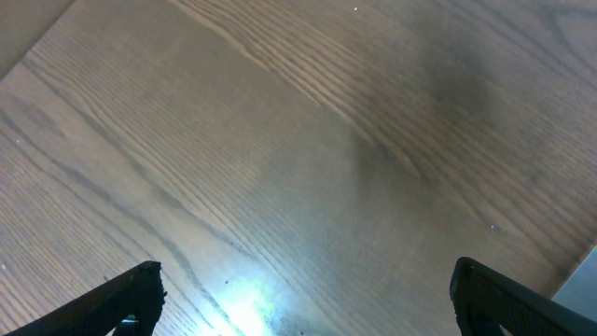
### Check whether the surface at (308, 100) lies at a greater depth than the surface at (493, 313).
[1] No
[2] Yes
2

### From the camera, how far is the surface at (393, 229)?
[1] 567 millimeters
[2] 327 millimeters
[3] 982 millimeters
2

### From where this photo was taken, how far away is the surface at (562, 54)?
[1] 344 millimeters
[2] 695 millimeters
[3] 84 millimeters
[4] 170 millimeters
1

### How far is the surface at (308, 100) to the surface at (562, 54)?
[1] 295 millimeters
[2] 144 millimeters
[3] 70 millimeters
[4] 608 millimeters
1

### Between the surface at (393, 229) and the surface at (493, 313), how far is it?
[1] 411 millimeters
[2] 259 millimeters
2

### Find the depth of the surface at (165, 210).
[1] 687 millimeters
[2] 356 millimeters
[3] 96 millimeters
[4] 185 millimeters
2

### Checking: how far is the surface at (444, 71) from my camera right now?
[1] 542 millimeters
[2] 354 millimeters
2

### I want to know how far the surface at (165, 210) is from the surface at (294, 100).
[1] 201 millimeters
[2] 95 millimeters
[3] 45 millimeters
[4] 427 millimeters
1

